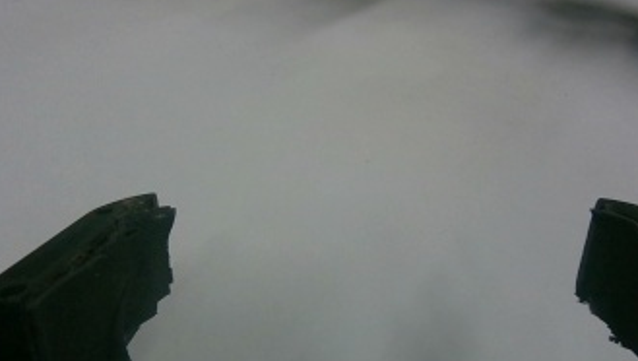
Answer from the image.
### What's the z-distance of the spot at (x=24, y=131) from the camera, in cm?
It's 19.6 centimetres away.

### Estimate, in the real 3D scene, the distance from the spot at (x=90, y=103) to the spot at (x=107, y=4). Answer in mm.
roughly 109 millimetres

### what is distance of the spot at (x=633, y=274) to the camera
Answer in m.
Around 0.071 metres.

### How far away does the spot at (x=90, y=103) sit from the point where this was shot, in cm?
Close to 21.5 centimetres.

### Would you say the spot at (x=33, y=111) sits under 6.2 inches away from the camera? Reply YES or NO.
NO

